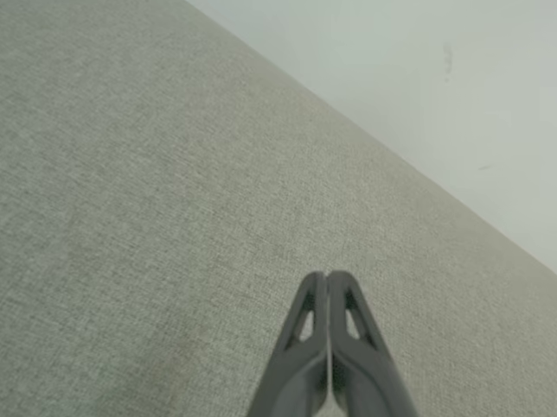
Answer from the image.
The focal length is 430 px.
In this photo, of pixel (113,213) and pixel (319,15), the more distant one is pixel (319,15).
From where the picture was taken, pixel (353,72) is about 22 inches away.
Between pixel (265,285) and pixel (169,326), the object deeper in the scene is pixel (265,285).
The range from the camera to pixel (186,257) is 7 inches.
The distance separating pixel (353,72) and pixel (186,257) is roughly 18 inches.
